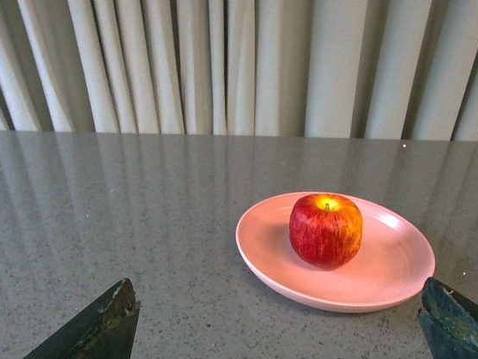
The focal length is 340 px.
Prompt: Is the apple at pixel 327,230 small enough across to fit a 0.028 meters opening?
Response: No.

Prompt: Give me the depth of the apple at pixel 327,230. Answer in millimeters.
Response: 302 millimeters.

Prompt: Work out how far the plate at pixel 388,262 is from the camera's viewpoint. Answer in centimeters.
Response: 34.9 centimeters.

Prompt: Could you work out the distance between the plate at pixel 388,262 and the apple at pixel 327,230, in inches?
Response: 3.7 inches.

